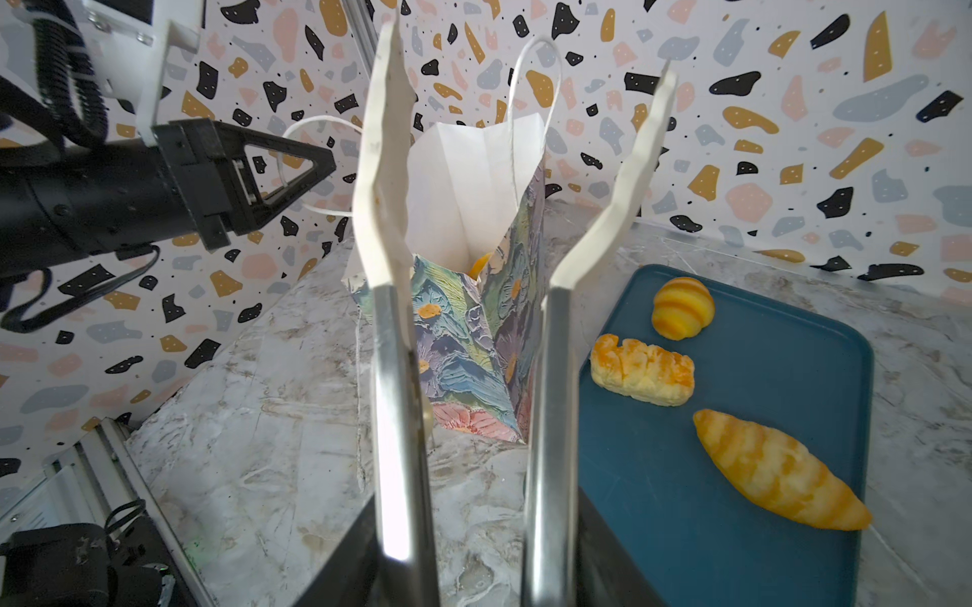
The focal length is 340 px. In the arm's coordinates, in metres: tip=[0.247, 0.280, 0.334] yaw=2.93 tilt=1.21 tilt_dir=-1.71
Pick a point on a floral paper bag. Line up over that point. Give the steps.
Floral paper bag: pixel (462, 337)
Going straight down, the gripper lands at: (474, 495)
Error right in the image ≈ -0.034 m
Error up in the image ≈ 0.144 m
Image right, in the arm's axes = (cos(yaw), sin(yaw)) = (cos(2.93), sin(2.93)) = (-0.978, 0.210)
Image up, in the arm's axes = (-sin(yaw), cos(yaw)) = (-0.210, -0.978)
Move = error right × image right + error up × image up = -0.034 × (-0.978, 0.210) + 0.144 × (-0.210, -0.978) = (0.003, -0.148) m
Goal = tip + move = (0.247, 0.280) + (0.003, -0.148) = (0.250, 0.132) m
Length of the move = √(0.003² + (-0.148)²) = 0.148 m
Lined up to begin with (within 0.02 m)? 0.148 ≥ 0.02, so no
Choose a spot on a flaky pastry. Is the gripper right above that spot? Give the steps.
Flaky pastry: pixel (642, 371)
Going straight down, the gripper lands at: (474, 495)
Error right in the image ≈ 0.142 m
Error up in the image ≈ 0.174 m
Image right, in the arm's axes = (cos(yaw), sin(yaw)) = (cos(2.93), sin(2.93)) = (-0.978, 0.210)
Image up, in the arm's axes = (-sin(yaw), cos(yaw)) = (-0.210, -0.978)
Move = error right × image right + error up × image up = 0.142 × (-0.978, 0.210) + 0.174 × (-0.210, -0.978) = (-0.175, -0.140) m
Goal = tip + move = (0.247, 0.280) + (-0.175, -0.140) = (0.072, 0.140) m
Length of the move = √((-0.175)² + (-0.140)²) = 0.224 m
Lined up (within 0.02 m)? 0.224 ≥ 0.02, so no
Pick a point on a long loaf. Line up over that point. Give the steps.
Long loaf: pixel (778, 471)
Going straight down, the gripper lands at: (474, 495)
Error right in the image ≈ 0.228 m
Error up in the image ≈ 0.069 m
Image right, in the arm's axes = (cos(yaw), sin(yaw)) = (cos(2.93), sin(2.93)) = (-0.978, 0.210)
Image up, in the arm's axes = (-sin(yaw), cos(yaw)) = (-0.210, -0.978)
Move = error right × image right + error up × image up = 0.228 × (-0.978, 0.210) + 0.069 × (-0.210, -0.978) = (-0.237, -0.020) m
Goal = tip + move = (0.247, 0.280) + (-0.237, -0.020) = (0.010, 0.260) m
Length of the move = √((-0.237)² + (-0.020)²) = 0.238 m
Lined up to begin with (within 0.02 m)? 0.238 ≥ 0.02, so no
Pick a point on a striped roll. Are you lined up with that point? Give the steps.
Striped roll: pixel (682, 307)
Going straight down, the gripper lands at: (474, 495)
Error right in the image ≈ 0.216 m
Error up in the image ≈ 0.252 m
Image right, in the arm's axes = (cos(yaw), sin(yaw)) = (cos(2.93), sin(2.93)) = (-0.978, 0.210)
Image up, in the arm's axes = (-sin(yaw), cos(yaw)) = (-0.210, -0.978)
Move = error right × image right + error up × image up = 0.216 × (-0.978, 0.210) + 0.252 × (-0.210, -0.978) = (-0.264, -0.201) m
Goal = tip + move = (0.247, 0.280) + (-0.264, -0.201) = (-0.017, 0.079) m
Length of the move = √((-0.264)² + (-0.201)²) = 0.332 m
Lined up (within 0.02 m)? 0.332 ≥ 0.02, so no
